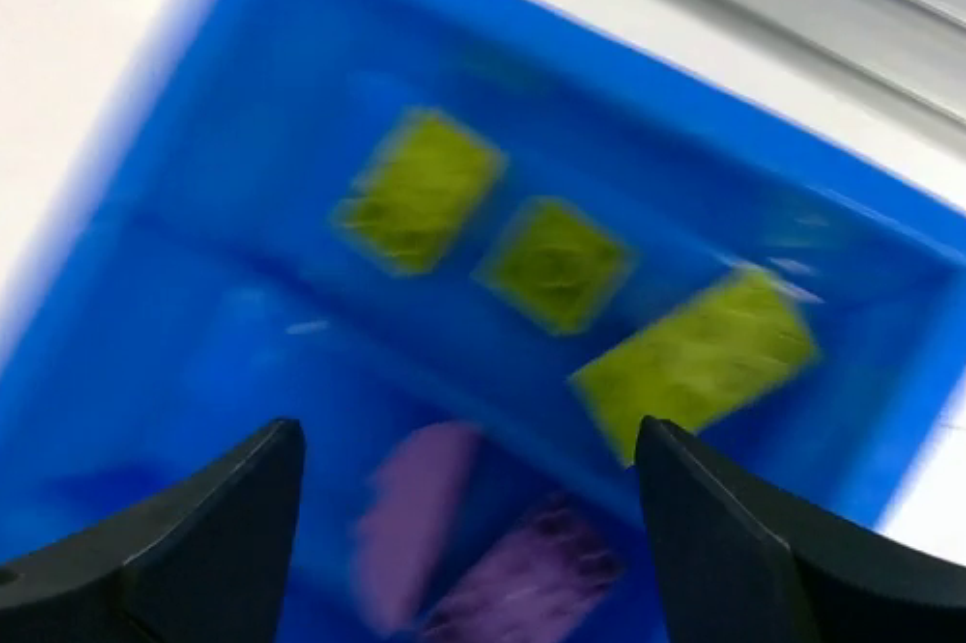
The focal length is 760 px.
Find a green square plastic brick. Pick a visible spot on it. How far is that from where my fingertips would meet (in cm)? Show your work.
Where the fingertips would meet: at (469, 438), depth ≈ 14.9 cm
Green square plastic brick: at (553, 265), depth ≈ 23.9 cm
Ahead = object depth - fingertip depth = 23.9 - 14.9 = 9.0 cm
Right of the fingertips ≈ 2.5 cm
Down from the fingertips ≈ -4.1 cm
Distance = √(ahead² + right² + down²) = √(9.0² + 2.5² + (-4.1)²) = 10.2 cm
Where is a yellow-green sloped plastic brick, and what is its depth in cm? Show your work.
Position in the image: (733, 342)
Edge pixels: (600, 426), (794, 305)
Size in pixels = √((794 - 600)² + (426 - 305)²) = 229 px
True size ≈ 6.6 cm
Depth = focal length × true size / size in pixels = 760 × 6.6 / 229 = 21.9 cm
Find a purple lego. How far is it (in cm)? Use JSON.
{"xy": [549, 570], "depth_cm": 22.4}
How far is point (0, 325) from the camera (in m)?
0.294
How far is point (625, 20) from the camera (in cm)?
26.2
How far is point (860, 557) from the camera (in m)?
0.082
